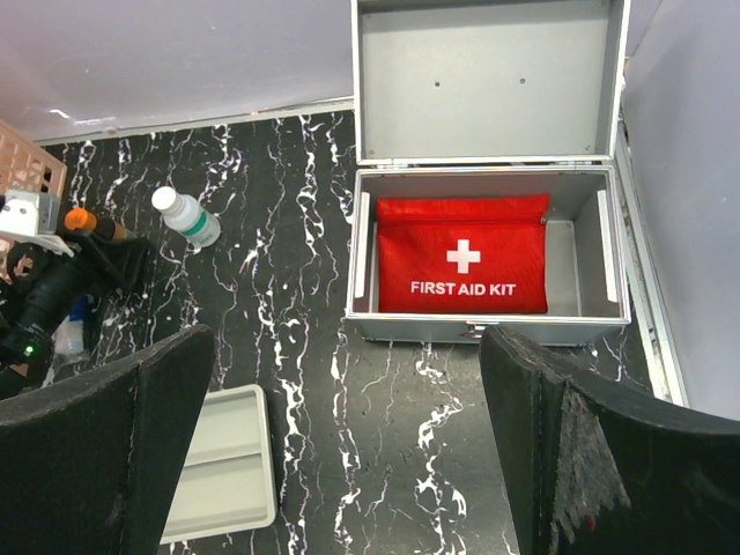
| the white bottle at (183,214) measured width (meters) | 0.04 |
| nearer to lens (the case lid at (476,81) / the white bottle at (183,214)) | case lid |
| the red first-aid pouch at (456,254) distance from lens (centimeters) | 50 |
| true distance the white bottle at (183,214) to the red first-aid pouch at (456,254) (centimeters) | 32 |
